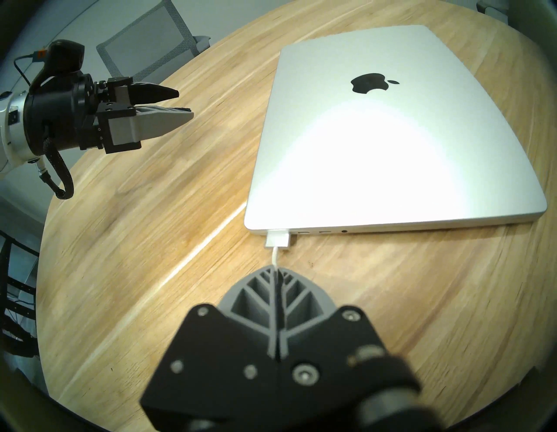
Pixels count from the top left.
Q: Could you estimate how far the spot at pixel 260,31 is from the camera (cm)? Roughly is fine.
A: 44 cm.
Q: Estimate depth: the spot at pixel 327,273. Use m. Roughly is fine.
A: 0.14 m.
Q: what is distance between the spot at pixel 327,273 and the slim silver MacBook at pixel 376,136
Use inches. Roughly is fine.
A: 4 in.
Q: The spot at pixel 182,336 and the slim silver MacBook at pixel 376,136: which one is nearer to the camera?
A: The spot at pixel 182,336.
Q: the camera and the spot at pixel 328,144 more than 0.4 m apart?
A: No.
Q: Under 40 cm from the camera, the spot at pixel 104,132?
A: Yes.
